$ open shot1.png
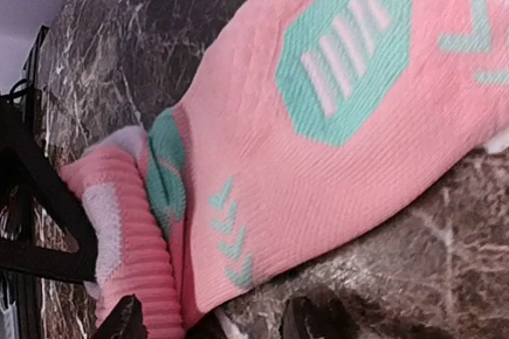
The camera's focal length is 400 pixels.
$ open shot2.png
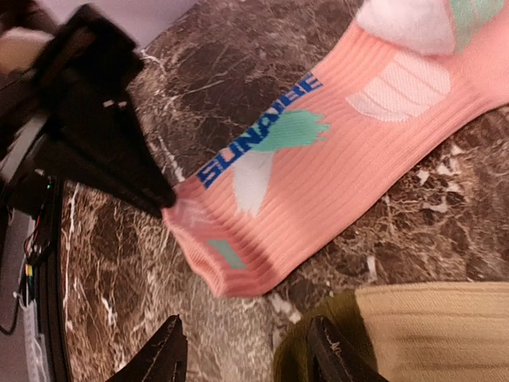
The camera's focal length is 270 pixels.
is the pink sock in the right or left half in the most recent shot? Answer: right
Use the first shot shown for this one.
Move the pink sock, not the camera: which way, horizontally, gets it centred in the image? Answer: left
